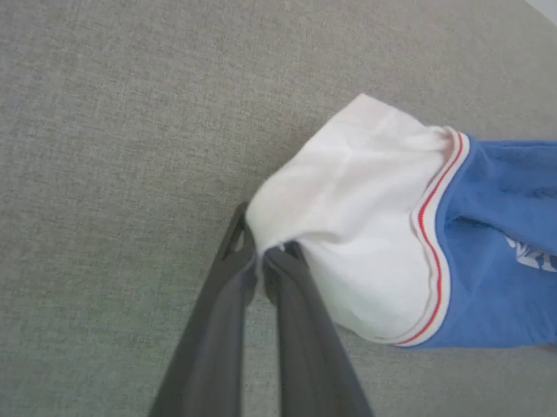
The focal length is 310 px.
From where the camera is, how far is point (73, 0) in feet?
0.404

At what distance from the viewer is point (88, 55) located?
123mm

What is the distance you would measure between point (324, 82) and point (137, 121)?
10.5 centimetres

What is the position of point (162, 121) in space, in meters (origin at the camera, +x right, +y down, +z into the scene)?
(-0.052, -0.039, 0.134)

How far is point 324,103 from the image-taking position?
175 millimetres

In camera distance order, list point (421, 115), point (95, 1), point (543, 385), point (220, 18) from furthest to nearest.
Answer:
1. point (543, 385)
2. point (421, 115)
3. point (220, 18)
4. point (95, 1)

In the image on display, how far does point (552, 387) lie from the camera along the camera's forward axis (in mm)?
253

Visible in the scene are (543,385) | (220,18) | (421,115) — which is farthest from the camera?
(543,385)

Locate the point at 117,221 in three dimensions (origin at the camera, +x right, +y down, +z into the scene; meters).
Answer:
(-0.065, 0.005, 0.122)

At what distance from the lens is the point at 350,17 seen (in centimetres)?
20.0

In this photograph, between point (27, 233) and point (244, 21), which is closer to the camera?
point (27, 233)

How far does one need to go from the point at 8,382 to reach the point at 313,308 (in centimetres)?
11.9

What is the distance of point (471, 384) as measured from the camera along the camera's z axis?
211mm

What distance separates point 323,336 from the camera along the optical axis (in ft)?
0.213

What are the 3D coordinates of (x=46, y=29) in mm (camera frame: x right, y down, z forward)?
(-97, -75, 117)

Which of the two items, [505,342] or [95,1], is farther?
[505,342]

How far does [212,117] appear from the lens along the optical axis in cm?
14.5

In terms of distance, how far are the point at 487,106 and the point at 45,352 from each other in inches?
12.37

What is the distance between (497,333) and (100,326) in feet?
0.749

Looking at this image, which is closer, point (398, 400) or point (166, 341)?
point (166, 341)

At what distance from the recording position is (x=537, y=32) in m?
0.355

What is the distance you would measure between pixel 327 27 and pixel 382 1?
64mm

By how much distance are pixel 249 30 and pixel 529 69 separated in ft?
0.985
